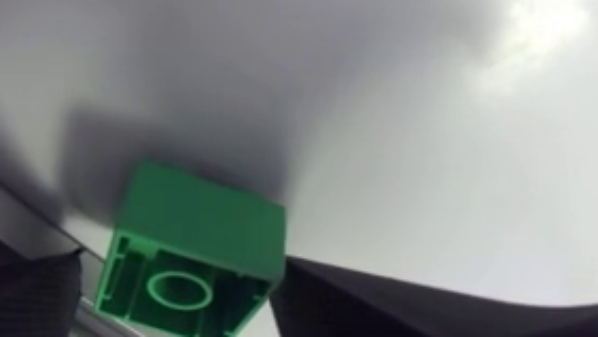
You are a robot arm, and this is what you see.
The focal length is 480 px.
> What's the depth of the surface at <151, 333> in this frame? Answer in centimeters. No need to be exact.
12 cm
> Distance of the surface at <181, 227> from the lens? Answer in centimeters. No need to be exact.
8 cm
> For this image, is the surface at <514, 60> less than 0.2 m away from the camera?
yes
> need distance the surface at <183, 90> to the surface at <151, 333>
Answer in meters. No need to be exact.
0.07 m
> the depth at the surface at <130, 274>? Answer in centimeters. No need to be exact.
10 cm
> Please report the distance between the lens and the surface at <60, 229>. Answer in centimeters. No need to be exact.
11 cm
